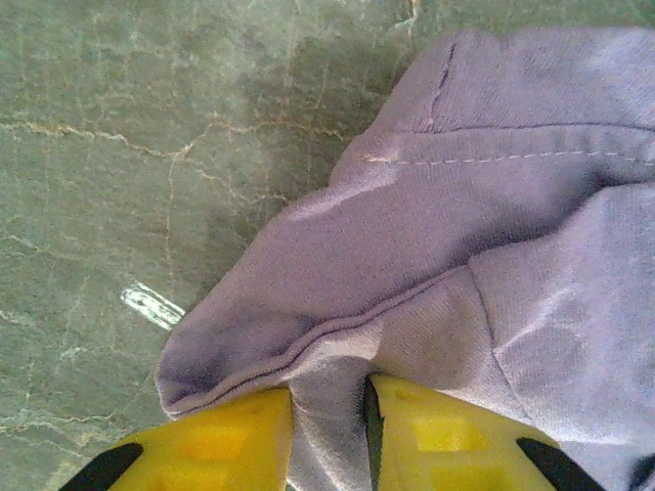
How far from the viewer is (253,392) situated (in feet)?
0.275

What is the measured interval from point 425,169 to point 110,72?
60 mm

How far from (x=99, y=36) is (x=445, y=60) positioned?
0.061m

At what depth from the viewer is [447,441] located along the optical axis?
7.2cm

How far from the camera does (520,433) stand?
6.4 centimetres

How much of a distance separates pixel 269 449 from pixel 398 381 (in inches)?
1.30

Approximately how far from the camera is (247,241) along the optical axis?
8.2 cm

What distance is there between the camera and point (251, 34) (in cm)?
7.0

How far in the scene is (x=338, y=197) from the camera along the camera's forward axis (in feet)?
0.248

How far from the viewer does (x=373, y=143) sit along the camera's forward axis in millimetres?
72

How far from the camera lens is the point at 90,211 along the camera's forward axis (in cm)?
8.0

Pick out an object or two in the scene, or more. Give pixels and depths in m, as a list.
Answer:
- lavender garment (491,235): 0.078 m

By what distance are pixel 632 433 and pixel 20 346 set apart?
142 millimetres

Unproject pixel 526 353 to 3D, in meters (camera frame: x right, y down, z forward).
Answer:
(0.043, 0.022, 0.084)

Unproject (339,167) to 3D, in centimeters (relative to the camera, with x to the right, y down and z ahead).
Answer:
(0.3, -1.5, 7.5)
